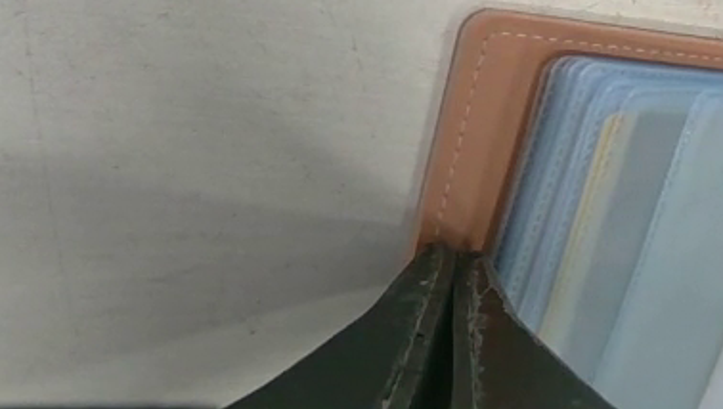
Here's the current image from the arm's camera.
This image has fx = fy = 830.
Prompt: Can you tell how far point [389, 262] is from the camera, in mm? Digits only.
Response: 152

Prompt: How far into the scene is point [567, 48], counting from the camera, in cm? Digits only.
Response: 13.9

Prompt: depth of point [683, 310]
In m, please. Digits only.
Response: 0.167

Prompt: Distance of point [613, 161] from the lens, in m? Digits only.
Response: 0.147

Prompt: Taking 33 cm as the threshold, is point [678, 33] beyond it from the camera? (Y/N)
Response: N.

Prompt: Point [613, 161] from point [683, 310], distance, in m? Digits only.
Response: 0.042

